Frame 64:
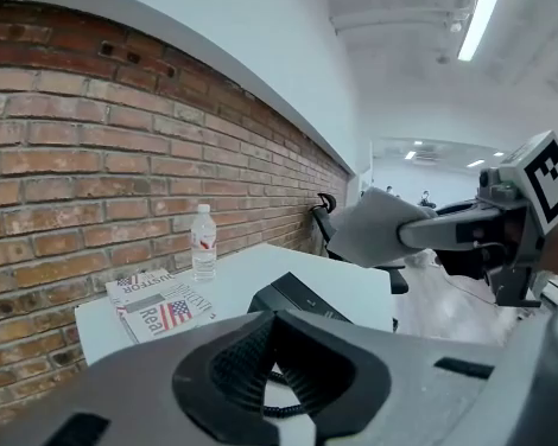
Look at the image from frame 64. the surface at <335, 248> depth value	22.7 centimeters.
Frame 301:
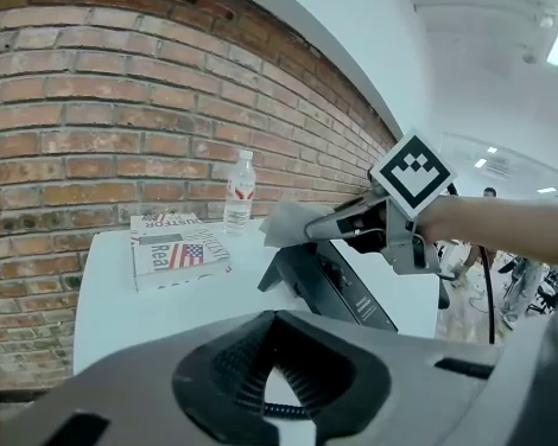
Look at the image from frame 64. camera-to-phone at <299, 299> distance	32.6 centimeters.
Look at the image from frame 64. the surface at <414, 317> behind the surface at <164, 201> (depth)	96.1 centimeters.
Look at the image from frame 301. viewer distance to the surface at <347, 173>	102.7 centimeters.
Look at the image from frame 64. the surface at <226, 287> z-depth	48.8 centimeters.
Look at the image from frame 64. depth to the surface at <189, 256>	56.2 centimeters.
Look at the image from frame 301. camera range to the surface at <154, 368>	4.4 centimeters.
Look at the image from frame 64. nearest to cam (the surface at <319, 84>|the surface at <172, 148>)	The surface at <172, 148>.
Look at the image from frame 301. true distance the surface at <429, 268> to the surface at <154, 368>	27.4 centimeters.
